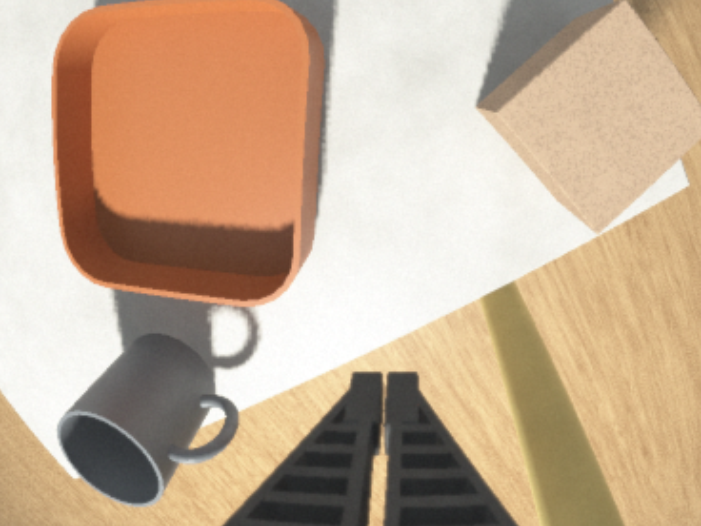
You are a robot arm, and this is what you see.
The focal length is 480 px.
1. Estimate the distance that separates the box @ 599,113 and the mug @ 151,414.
~30.3 centimeters
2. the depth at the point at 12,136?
~30.9 centimeters
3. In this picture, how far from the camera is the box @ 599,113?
~18.7 centimeters
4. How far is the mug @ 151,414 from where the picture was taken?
~27.7 centimeters
